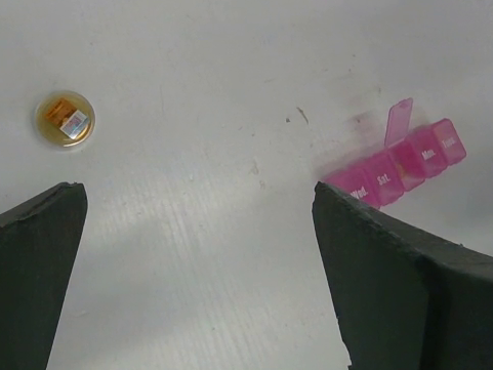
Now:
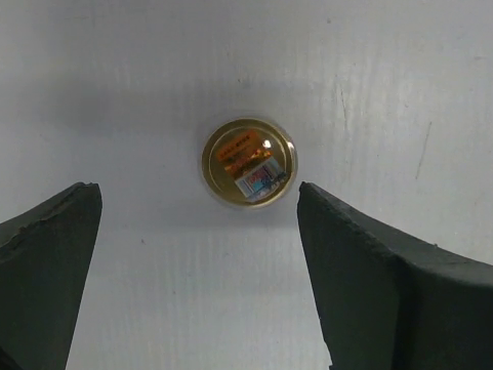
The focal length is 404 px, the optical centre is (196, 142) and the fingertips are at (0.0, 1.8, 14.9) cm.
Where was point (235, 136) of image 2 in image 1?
[53, 103]
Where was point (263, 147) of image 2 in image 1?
[72, 105]
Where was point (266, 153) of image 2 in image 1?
[74, 108]
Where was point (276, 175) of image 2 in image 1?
[83, 120]
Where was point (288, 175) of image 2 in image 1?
[91, 119]
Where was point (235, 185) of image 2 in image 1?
[60, 130]
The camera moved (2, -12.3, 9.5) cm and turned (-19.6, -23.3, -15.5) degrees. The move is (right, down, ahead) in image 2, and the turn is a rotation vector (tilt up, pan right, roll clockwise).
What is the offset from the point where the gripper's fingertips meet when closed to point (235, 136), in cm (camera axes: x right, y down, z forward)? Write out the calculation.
In image 1: (53, 103)
Lens distortion: small
With the camera's turn undone = (53, 103) rotated by (19.6, 23.3, 15.5) degrees = (253, -59)
Disparity in y = -59 − 136 = -195 px
Pixels from centre = -59 − 142 = -201 px
Depth = (focal length × move down − pixels from centre × move ahead) / disparity = (404 × (-12.3) − (-201) × 9.5) / (-195) = (-4969.2 − (-1909.5)) / (-195) = -3059.7 / (-195) = 15.7 cm
Right of the camera = (x − centre x) × depth / focal length = (235 − 196) × 15.7 / 404 = 1.5 cm
Down from the camera = (y − centre y) × depth / focal length = (136 − 142) × 15.7 / 404 = -0.2 cm
Offset = (right, down, depth) − fingertips = (1.5, -0.2, 15.7) − (0.0, 1.8, 14.9) = (1.5, -2.0, 0.8) cm
If I closed now, would that point be between the fingertips? no
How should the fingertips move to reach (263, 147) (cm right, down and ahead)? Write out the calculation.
In image 1: (72, 105)
Lens distortion: small
With the camera's turn undone = (72, 105) rotated by (19.6, 23.3, 15.5) degrees = (271, -53)
Disparity in y = -53 − 147 = -200 px
Pixels from centre = -53 − 142 = -195 px
Depth = (focal length × move down − pixels from centre × move ahead) / disparity = (404 × (-12.3) − (-195) × 9.5) / (-200) = (-4969.2 − (-1852.5)) / (-200) = -3116.7 / (-200) = 15.6 cm
Right of the camera = (x − centre x) × depth / focal length = (263 − 196) × 15.6 / 404 = 2.6 cm
Down from the camera = (y − centre y) × depth / focal length = (147 − 142) × 15.6 / 404 = 0.2 cm
Offset = (right, down, depth) − fingertips = (2.6, 0.2, 15.6) − (0.0, 1.8, 14.9) = (2.6, -1.6, 0.7) cm
If I closed now, would that point be between the fingertips? no
